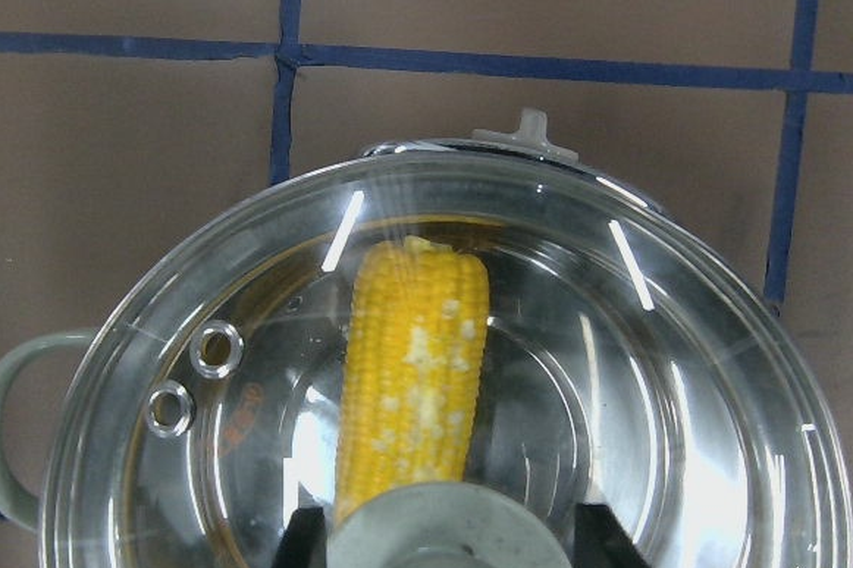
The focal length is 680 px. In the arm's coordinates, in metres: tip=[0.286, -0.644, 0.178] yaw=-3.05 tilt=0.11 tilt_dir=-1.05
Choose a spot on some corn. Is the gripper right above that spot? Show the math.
Corn: at (422, 292)
Where the gripper would land: (447, 533)
Offset right in the picture ≈ -0.006 m
Offset up in the picture ≈ 0.057 m
Picture right, in the arm's axes = (cos(yaw), sin(yaw)) = (cos(-3.05), sin(-3.05)) = (-0.996, -0.091)
Picture up, in the arm's axes = (-sin(yaw), cos(yaw)) = (0.091, -0.996)
Move = offset right × picture right + offset up × picture up = -0.006 × (-0.996, -0.091) + 0.057 × (0.091, -0.996) = (0.011, -0.056) m
New position = tip + move = (0.286, -0.644) + (0.011, -0.056) = (0.297, -0.700) m
Distance to move = √(0.011² + (-0.056)²) = 0.057 m
Lined up (within 0.02 m)? 0.057 ≥ 0.02, so no
